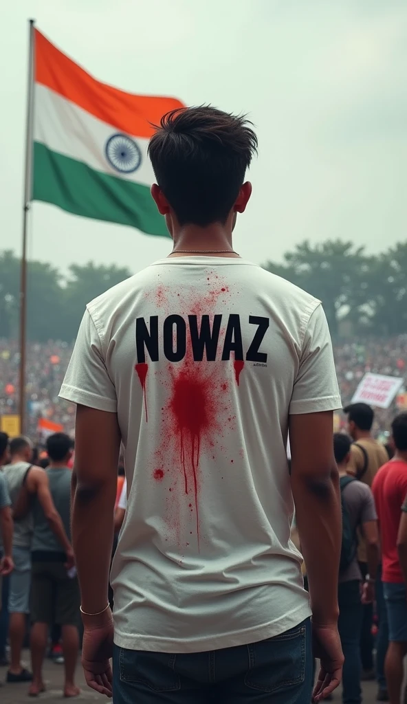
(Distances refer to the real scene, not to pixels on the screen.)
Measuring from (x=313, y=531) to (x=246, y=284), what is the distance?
19.9 inches

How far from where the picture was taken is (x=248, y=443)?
1.78m

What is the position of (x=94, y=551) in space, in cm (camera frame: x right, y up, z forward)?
(-22, -40, 186)

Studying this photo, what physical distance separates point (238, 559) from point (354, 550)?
365cm

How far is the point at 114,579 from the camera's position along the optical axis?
184 centimetres

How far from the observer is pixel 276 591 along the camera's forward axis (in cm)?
175

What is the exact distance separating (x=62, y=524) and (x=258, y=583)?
5058mm

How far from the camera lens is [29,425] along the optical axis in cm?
5212

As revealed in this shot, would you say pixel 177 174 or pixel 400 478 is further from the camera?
pixel 400 478

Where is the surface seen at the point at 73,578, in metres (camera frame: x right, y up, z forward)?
(-0.91, -1.59, 6.52)

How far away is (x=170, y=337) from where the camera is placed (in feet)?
5.93

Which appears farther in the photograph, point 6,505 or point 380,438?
point 380,438

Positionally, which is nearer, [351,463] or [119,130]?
[351,463]

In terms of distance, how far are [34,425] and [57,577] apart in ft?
149

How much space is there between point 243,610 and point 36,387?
57.3m

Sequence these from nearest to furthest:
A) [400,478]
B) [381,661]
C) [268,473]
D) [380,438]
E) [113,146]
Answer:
[268,473] < [400,478] < [381,661] < [113,146] < [380,438]

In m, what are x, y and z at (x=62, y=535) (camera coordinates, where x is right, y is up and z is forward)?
(-0.97, -1.26, 6.41)

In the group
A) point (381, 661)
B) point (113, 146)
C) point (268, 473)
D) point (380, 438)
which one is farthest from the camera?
point (380, 438)

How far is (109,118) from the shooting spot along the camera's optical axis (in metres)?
12.4

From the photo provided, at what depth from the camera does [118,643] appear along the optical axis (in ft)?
5.87

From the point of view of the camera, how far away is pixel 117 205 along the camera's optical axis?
40.4 feet

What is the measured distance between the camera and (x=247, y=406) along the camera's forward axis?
178 centimetres

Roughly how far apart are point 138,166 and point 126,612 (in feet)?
36.4
